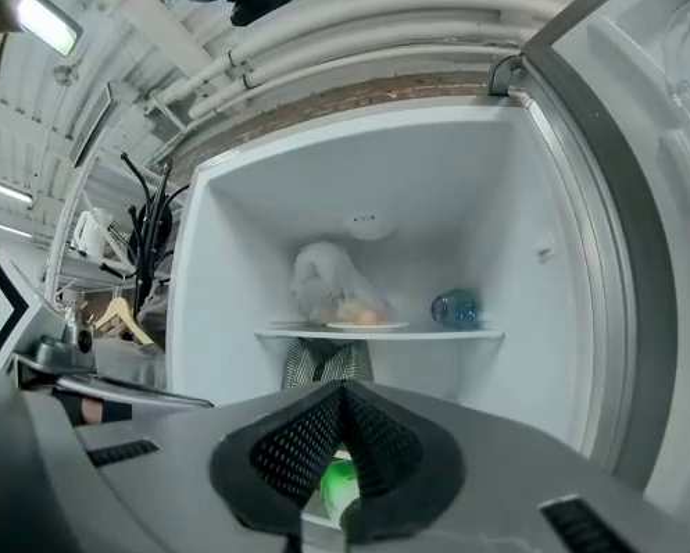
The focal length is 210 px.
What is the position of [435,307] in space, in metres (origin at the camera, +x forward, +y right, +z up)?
(0.422, 0.191, -0.065)

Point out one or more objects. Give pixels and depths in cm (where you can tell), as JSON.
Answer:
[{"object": "plate", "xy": [364, 328]}, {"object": "top shelf", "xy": [489, 336]}, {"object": "green bottle", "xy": [340, 484]}, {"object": "white plastic bag", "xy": [326, 279], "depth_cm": 44.1}, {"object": "green-and-white striped bag", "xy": [311, 366], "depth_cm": 38.5}]

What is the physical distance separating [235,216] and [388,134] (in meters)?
0.272

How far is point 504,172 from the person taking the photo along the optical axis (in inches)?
8.45

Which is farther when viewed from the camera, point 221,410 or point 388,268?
point 388,268

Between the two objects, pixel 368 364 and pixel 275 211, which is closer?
pixel 275 211

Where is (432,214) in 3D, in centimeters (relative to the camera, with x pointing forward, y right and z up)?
(36.2, 15.9, 11.3)

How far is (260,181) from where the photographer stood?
27.8 cm

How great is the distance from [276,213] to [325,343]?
0.267m

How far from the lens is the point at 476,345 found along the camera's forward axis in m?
0.356

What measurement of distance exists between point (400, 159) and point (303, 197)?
0.160m

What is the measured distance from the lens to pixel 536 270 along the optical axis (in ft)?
0.582

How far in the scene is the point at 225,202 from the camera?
30.6 centimetres

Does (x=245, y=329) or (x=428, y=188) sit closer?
(x=428, y=188)

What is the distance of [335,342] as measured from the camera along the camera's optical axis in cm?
41.0

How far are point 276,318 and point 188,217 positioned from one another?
0.259 metres

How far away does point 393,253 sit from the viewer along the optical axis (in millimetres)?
583

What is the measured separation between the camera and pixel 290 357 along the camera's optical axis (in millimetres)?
412
